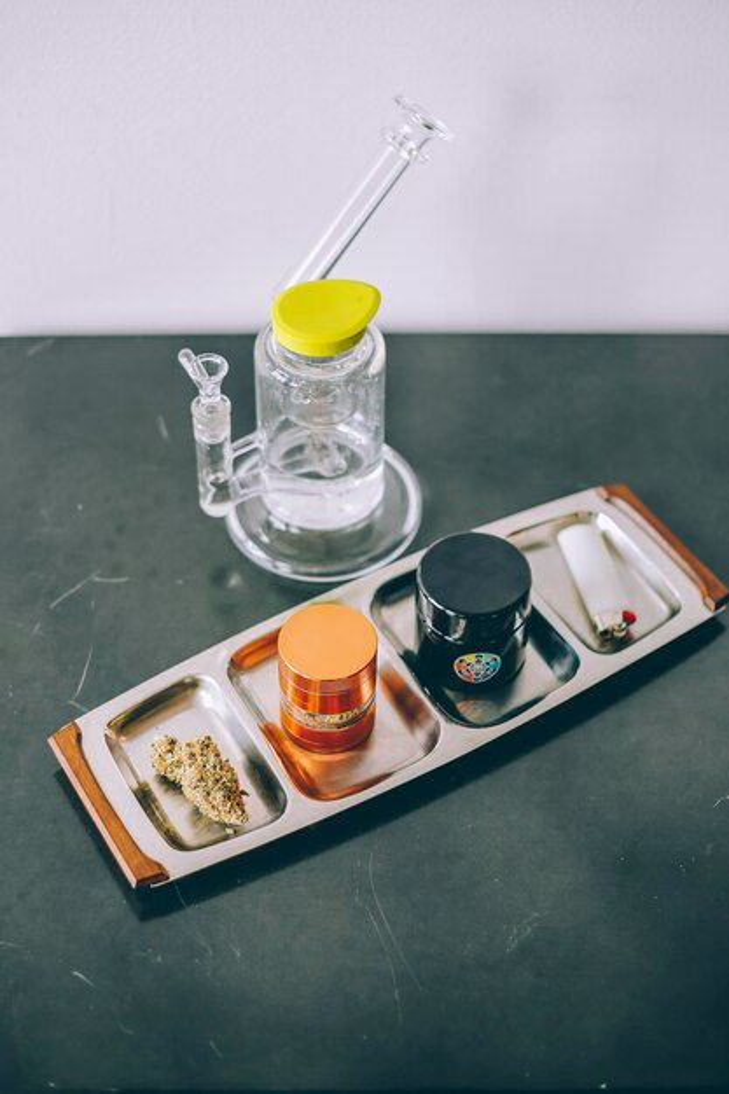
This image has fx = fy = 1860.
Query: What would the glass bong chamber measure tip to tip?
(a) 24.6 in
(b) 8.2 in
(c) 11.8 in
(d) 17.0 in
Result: (c) 11.8 in
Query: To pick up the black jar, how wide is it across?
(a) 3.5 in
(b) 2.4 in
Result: (b) 2.4 in
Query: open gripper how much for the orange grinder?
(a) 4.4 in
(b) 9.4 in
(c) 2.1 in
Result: (c) 2.1 in
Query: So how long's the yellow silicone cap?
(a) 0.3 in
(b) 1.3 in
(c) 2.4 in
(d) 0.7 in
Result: (c) 2.4 in
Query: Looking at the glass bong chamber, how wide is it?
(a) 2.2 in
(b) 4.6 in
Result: (b) 4.6 in
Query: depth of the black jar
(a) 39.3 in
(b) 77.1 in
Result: (a) 39.3 in
